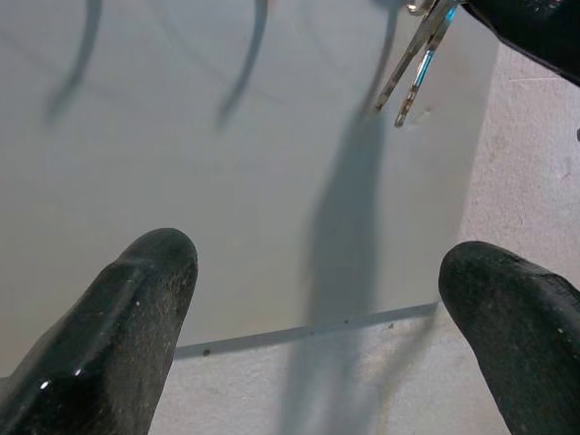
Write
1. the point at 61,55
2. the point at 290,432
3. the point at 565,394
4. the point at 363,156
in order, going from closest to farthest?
the point at 565,394, the point at 61,55, the point at 363,156, the point at 290,432

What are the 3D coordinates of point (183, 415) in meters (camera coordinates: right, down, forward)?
(-0.059, 0.110, 0.220)

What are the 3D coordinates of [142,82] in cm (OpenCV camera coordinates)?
(-5.7, -5.2, 15.5)

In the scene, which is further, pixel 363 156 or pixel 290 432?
pixel 290 432

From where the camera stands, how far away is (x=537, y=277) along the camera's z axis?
0.245 feet

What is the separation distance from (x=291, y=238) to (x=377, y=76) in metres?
0.089

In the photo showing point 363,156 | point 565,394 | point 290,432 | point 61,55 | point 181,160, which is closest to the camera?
point 565,394

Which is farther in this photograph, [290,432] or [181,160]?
[290,432]

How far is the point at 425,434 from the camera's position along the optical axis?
1.013 feet

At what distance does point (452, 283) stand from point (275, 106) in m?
0.113

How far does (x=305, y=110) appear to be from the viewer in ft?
0.597

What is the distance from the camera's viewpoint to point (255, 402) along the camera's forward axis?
235 mm

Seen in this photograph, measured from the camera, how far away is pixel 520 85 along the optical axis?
224 mm

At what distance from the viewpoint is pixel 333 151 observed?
0.194 metres

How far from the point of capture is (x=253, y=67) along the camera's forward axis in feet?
0.550

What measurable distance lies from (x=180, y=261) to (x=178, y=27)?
10.5 cm

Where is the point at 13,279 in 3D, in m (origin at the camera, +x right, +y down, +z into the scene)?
(-0.113, 0.025, 0.163)

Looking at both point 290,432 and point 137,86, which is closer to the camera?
point 137,86

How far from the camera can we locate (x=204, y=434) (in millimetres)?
230

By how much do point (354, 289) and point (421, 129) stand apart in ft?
0.314

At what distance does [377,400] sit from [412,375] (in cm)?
3.0

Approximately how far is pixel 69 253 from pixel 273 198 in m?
0.091

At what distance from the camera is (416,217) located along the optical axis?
0.745ft
